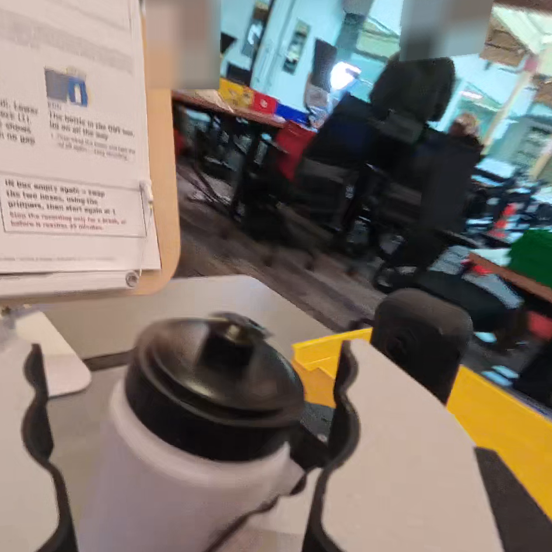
[request] From the camera's point of view, which is nearer: the yellow bin located at x=533, y=456 or the bottle located at x=169, y=523?
[reply] the bottle
[request] Camera-to-spot at pixel x=359, y=181 range? A rough figure will do.
[reply] about 374 cm
[request] Please report the distance between the lens and the lid located at x=212, y=395. A rough figure will do.
[reply] about 14 cm
